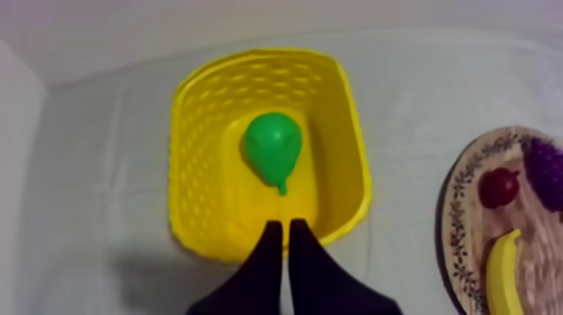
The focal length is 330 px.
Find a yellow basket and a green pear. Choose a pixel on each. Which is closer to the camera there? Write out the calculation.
Yellow basket: at (355, 142), depth ~ 30.7 cm
Green pear: at (273, 146), depth ~ 37.2 cm
Depths: 30.7 < 37.2
Closer: yellow basket
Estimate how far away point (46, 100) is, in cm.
51.9
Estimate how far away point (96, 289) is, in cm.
37.1
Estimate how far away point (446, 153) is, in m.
0.415
